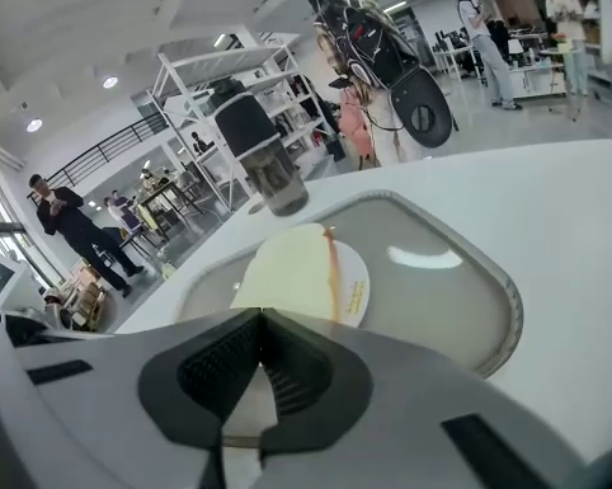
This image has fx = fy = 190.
Distance of the spot at pixel (409,210) from the lens? Answer: 0.2 m
Distance from the spot at pixel (409,198) to the spot at pixel (250,53)? Answer: 2.7 m
Which of the spot at pixel (296,36) and the spot at pixel (249,216) is at the greater distance from the camera? Answer: The spot at pixel (296,36)
How far off is the spot at pixel (249,216) from the spot at pixel (232,174)? Answer: 1.4 m
Say whether the spot at pixel (230,193) sits closer to the lens than the spot at pixel (409,198) does. Answer: No
What's the depth of the spot at pixel (232,174) in this frame? Answer: 1.6 m
How far into the scene is the spot at pixel (250,53), counting from the camera? Answer: 1.6 m
